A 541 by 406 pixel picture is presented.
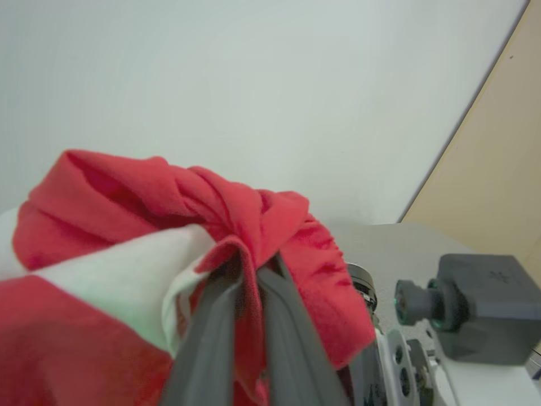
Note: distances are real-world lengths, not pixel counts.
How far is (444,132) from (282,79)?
1.209 metres

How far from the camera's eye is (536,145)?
1.282 meters

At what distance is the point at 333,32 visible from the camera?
812 millimetres

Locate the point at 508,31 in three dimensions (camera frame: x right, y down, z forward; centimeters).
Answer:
(118.6, -85.6, 144.9)

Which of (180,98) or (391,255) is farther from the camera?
(391,255)

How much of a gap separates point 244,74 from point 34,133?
48.7cm

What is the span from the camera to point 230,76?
26.89 inches

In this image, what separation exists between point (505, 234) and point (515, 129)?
1.686 ft

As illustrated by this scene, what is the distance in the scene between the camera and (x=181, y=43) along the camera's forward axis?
580mm

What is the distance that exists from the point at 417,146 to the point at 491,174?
1.275 ft

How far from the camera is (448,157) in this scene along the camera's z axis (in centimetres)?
158.6

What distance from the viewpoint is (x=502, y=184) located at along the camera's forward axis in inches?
57.30

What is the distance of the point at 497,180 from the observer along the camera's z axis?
4.812 feet

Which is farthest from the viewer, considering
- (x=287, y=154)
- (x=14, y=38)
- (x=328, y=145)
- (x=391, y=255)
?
(x=328, y=145)

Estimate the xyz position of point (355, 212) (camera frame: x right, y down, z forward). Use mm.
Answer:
(416, 51, 1403)

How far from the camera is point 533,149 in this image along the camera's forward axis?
1302 mm

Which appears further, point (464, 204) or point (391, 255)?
point (464, 204)

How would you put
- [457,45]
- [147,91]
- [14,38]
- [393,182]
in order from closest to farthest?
[14,38] < [147,91] < [457,45] < [393,182]

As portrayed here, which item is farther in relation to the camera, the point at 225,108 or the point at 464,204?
the point at 464,204

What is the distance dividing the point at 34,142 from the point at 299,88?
0.681 meters

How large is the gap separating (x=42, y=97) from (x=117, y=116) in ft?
0.447

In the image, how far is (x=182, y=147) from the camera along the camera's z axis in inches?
27.13

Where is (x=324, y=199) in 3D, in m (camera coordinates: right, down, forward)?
(0.224, -0.014, 1.183)
